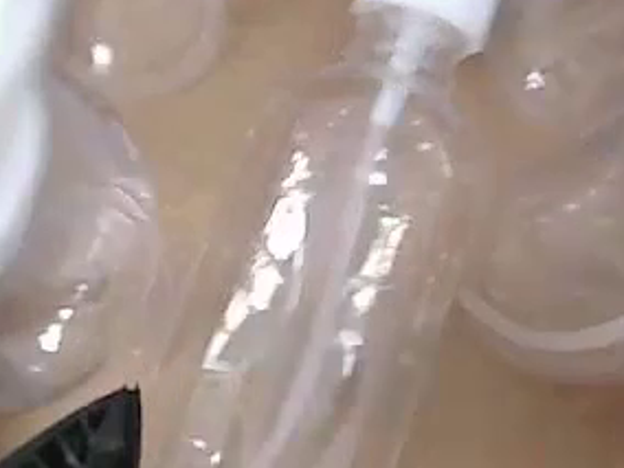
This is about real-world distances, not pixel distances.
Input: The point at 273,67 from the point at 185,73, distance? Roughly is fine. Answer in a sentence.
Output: From the point at 273,67 to the point at 185,73 it is 20 millimeters.
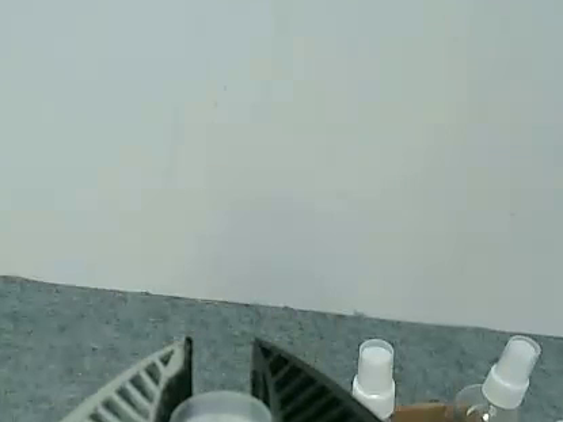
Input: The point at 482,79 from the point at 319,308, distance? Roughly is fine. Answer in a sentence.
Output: From the point at 482,79 to the point at 319,308 it is 246 millimeters.
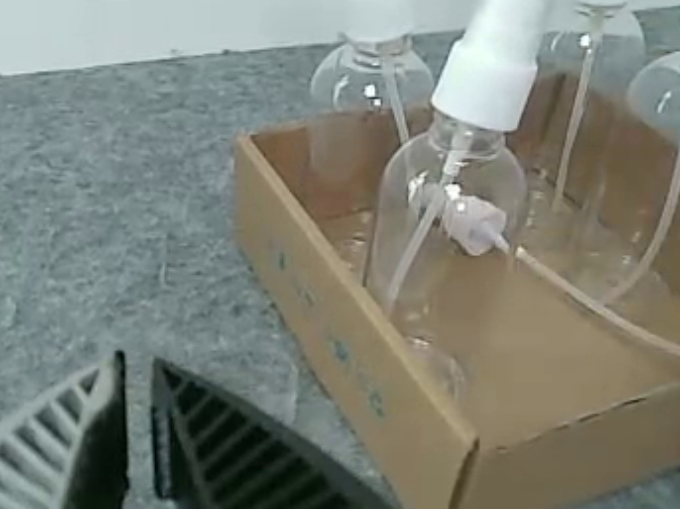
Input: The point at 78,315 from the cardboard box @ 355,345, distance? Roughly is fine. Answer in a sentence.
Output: From the point at 78,315 to the cardboard box @ 355,345 it is 117 millimeters.
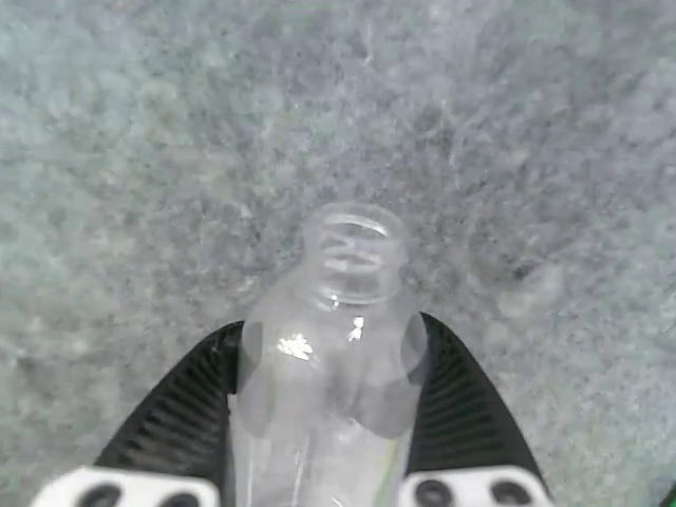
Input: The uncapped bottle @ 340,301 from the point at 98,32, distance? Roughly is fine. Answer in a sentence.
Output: From the uncapped bottle @ 340,301 to the point at 98,32 it is 96 millimeters.
